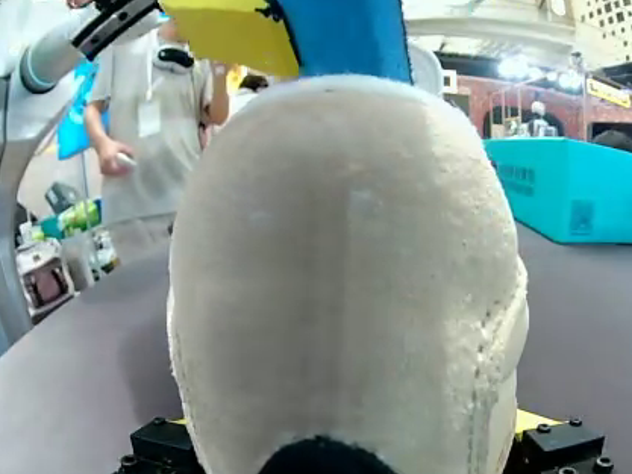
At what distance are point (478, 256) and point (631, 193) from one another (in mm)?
481

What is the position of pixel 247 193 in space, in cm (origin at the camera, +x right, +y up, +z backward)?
(-1.0, 0.7, -4.8)

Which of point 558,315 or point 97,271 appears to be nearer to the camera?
point 558,315

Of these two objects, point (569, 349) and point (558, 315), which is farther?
point (558, 315)

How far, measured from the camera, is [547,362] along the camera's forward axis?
0.135 metres

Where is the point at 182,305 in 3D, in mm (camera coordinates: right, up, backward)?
(-24, -11, -53)

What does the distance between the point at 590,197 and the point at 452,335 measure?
0.426 m

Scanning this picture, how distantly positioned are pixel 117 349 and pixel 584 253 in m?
0.495

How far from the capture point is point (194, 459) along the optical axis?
2.43 inches

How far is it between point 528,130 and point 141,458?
17.015 ft

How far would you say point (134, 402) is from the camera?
14.8 cm

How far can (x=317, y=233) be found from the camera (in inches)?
1.80

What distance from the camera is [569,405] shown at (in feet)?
0.331

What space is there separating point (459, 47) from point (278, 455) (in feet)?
19.351

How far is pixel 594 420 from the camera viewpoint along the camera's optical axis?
8.6cm

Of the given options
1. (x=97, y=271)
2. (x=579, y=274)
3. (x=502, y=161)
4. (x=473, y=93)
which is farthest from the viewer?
(x=473, y=93)

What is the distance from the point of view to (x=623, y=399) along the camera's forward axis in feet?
0.290

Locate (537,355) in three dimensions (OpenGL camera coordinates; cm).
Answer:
(12.7, -6.5, -14.3)

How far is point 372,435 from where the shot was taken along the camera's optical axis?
0.041 metres

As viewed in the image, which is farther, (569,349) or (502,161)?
(502,161)

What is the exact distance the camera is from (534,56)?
3.924 meters

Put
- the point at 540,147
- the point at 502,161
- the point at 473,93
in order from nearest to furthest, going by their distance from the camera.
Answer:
1. the point at 540,147
2. the point at 502,161
3. the point at 473,93
